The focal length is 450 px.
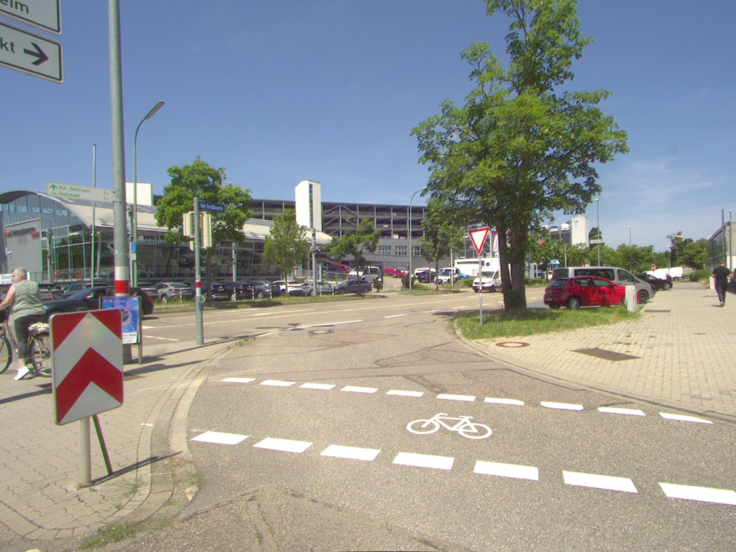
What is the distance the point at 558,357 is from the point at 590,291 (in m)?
11.7

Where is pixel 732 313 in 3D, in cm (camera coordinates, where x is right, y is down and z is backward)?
(1266, 126, -1516)

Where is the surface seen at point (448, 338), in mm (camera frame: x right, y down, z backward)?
(2172, 1628, -12064)

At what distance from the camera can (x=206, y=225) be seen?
11.5m

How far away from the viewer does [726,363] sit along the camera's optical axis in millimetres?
7538

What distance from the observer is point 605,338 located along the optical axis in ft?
34.9

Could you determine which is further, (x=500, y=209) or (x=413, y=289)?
(x=413, y=289)

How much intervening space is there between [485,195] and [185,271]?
39.3m

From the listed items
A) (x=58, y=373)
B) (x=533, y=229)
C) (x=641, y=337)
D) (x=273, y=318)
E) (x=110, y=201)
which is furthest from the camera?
(x=273, y=318)

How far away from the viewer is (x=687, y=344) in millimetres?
9389

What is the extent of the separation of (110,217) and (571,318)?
137ft

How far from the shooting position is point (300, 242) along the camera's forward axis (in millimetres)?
35300

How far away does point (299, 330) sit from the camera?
14100 millimetres

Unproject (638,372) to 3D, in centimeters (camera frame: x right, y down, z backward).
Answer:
(447, 153, -726)

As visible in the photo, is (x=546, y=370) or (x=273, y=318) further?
(x=273, y=318)

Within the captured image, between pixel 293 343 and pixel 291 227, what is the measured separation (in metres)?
25.1

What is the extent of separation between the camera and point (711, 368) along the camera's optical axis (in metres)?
7.26

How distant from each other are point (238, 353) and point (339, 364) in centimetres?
265

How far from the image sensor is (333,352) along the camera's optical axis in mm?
9937

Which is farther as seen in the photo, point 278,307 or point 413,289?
point 413,289

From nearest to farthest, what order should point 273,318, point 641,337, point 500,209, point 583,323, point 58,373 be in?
point 58,373 → point 641,337 → point 583,323 → point 500,209 → point 273,318

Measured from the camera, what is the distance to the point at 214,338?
485 inches

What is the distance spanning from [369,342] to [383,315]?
843 centimetres
